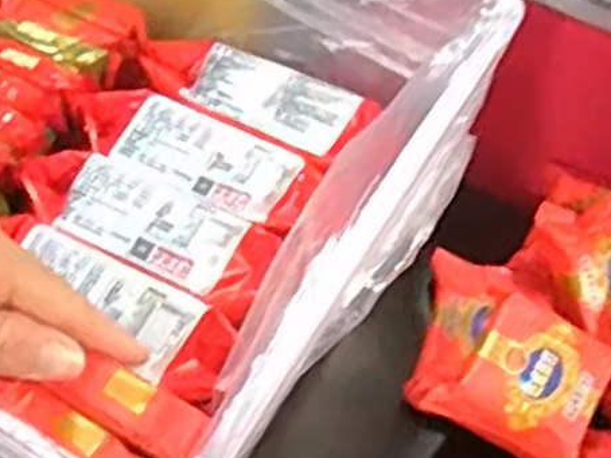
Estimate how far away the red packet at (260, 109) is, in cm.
50.2
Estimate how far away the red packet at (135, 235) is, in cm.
44.7
